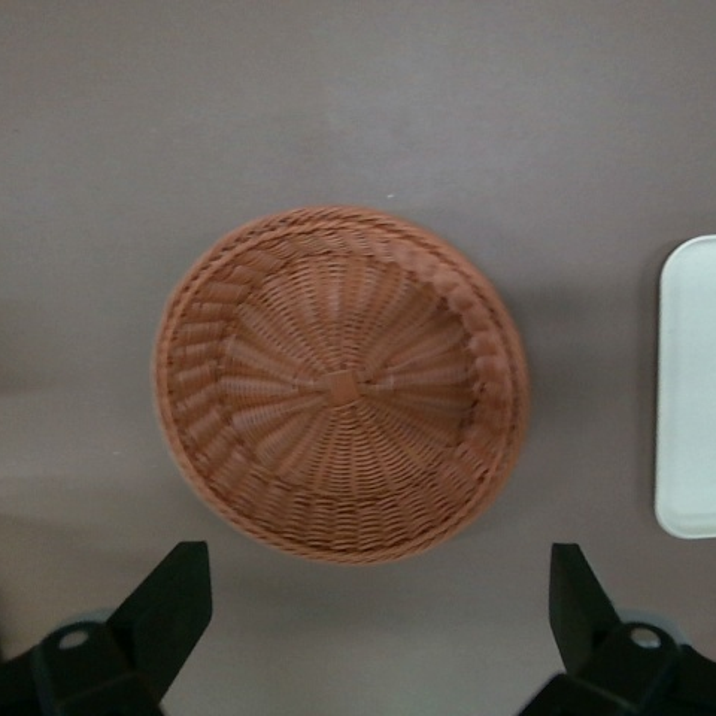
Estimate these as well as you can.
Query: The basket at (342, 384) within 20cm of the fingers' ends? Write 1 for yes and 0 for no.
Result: 0
